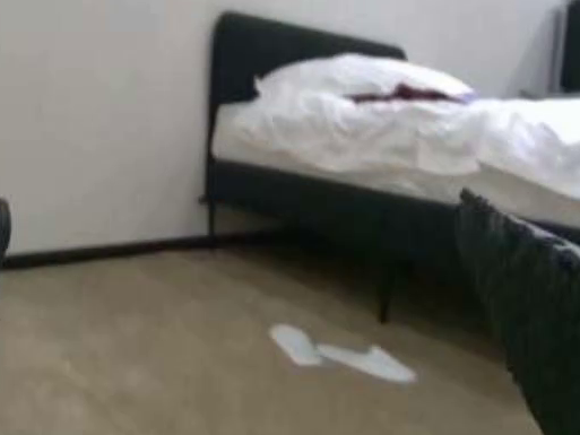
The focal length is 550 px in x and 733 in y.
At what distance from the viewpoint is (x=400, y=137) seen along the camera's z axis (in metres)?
1.854

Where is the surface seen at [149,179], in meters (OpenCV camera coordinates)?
(-0.619, -0.126, 2.388)

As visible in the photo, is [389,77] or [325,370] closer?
[325,370]

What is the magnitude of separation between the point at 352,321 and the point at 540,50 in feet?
11.544

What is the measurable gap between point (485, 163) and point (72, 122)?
1479 mm

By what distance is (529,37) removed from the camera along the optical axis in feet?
14.899

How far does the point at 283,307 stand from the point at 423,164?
0.580 meters

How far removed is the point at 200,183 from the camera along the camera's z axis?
2585mm

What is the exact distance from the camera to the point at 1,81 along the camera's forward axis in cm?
190.7

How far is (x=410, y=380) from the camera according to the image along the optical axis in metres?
1.515

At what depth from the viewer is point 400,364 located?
1610 mm

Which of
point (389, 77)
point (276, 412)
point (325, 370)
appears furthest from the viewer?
point (389, 77)

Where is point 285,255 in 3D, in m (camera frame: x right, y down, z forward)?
(-0.030, 0.135, 2.604)

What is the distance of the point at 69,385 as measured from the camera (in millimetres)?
1252

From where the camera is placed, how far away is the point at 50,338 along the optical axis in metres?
1.477

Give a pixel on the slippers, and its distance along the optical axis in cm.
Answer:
(342, 358), 158.5 cm

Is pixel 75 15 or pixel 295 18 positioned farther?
pixel 295 18

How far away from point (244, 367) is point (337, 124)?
2.783 ft
